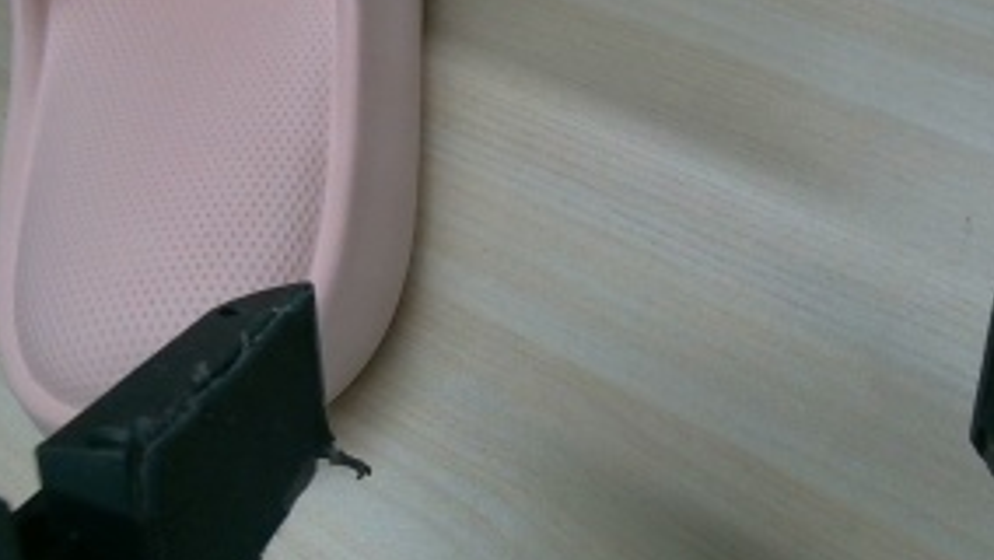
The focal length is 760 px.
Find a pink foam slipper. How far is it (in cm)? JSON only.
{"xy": [211, 141], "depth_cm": 15.6}
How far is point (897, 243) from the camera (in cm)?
15.9
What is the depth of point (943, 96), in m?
0.17
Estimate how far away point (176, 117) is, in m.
0.16
